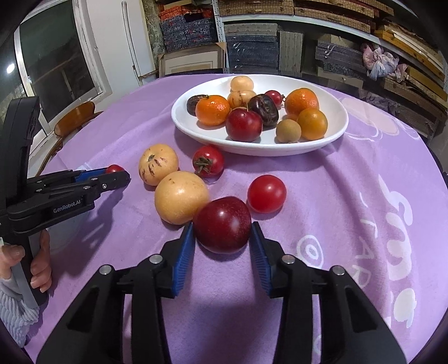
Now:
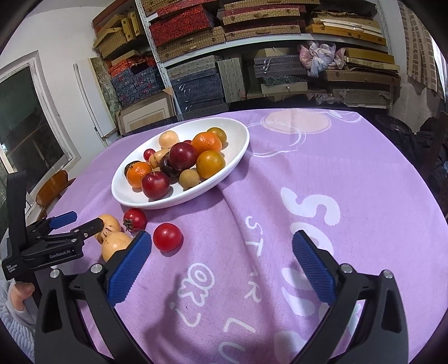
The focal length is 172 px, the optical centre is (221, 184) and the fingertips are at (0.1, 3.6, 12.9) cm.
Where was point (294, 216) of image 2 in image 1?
[391, 206]
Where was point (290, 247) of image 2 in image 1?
[387, 234]
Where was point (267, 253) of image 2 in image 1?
[379, 236]
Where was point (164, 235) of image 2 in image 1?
[269, 191]
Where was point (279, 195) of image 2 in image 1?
[377, 180]
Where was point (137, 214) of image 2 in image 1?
[216, 155]
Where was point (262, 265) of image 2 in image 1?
[379, 248]
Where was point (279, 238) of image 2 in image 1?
[378, 224]
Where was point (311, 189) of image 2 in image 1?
[393, 186]
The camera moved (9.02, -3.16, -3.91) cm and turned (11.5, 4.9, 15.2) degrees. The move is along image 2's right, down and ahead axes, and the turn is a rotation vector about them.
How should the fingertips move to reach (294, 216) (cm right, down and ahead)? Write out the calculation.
Match in image 1: (391, 206)
Lens distortion: too large to triangulate
Estimated depth ≈ 16.0 cm
Right of the camera ≈ 7.4 cm
Down from the camera ≈ 3.3 cm
From the fingertips = (right, down, depth) − fingertips = (7.4, 3.3, 16.0) − (0.1, 3.6, 12.9) = (7.3, -0.3, 3.1) cm
Would closing now pinch that exact spot? no
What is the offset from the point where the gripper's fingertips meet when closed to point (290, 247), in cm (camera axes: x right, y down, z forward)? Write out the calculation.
Match in image 1: (387, 234)
Lens distortion: too large to triangulate
Estimated depth ≈ 14.0 cm
Right of the camera ≈ 6.2 cm
Down from the camera ≈ 5.7 cm
From the fingertips = (right, down, depth) − fingertips = (6.2, 5.7, 14.0) − (0.1, 3.6, 12.9) = (6.1, 2.1, 1.1) cm
Would closing now pinch that exact spot? no
